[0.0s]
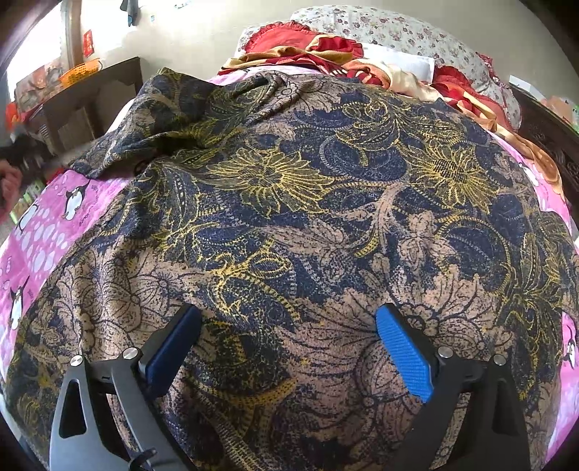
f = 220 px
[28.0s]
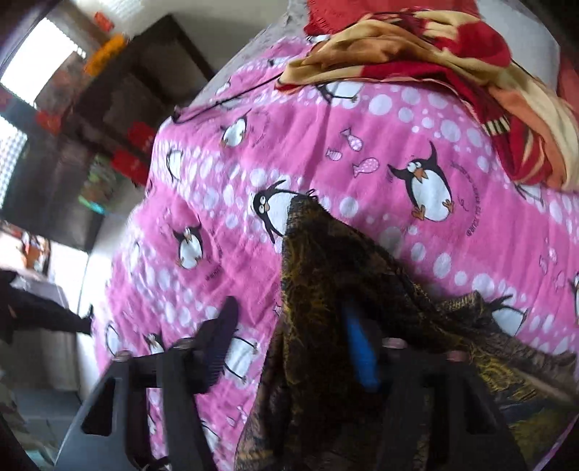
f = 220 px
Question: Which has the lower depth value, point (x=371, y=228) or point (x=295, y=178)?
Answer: Point (x=371, y=228)

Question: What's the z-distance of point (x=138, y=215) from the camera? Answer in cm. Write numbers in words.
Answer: Twenty-nine centimetres

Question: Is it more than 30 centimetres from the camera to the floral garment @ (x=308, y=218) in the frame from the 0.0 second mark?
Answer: No

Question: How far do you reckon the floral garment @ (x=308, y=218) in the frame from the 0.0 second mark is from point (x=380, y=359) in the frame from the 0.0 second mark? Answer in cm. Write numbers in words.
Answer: Nine centimetres

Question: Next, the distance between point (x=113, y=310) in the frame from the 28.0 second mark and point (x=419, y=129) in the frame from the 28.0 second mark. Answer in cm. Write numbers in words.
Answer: Forty-two centimetres

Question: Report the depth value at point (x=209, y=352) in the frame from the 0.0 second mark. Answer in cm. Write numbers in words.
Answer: Nine centimetres

